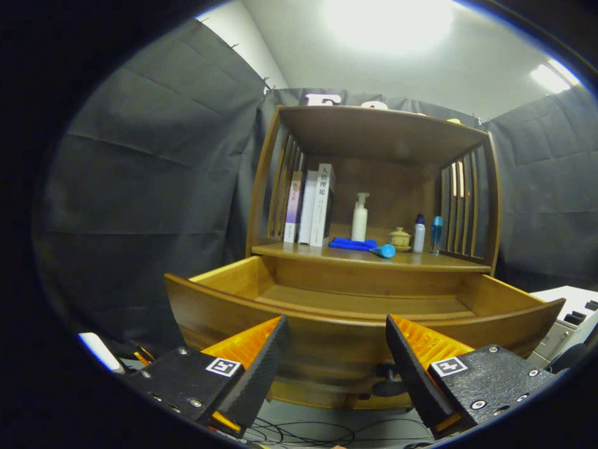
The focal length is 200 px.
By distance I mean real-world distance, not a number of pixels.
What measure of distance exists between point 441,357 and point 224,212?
1.064 meters

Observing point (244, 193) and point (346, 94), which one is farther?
point (346, 94)

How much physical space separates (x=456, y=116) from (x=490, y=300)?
167.3 centimetres

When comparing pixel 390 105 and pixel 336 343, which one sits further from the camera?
pixel 390 105

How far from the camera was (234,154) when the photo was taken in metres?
1.064

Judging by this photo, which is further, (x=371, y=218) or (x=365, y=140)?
(x=371, y=218)

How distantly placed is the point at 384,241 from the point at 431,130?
0.457 m

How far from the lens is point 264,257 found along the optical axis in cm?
43.3

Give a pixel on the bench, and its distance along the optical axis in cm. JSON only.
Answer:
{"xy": [281, 251], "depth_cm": 42.1}

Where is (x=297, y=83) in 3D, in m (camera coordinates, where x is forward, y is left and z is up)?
(2.201, 0.149, 2.247)

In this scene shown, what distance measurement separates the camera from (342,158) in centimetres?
71.4

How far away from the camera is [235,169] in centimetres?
106.6

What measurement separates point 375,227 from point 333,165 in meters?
0.302

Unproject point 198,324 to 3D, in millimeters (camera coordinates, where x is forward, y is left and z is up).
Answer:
(177, 116, -120)

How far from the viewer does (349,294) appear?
0.449 meters

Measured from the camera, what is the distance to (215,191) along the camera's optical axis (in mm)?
992

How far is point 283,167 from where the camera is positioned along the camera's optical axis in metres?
0.557

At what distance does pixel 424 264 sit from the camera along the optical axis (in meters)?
0.340
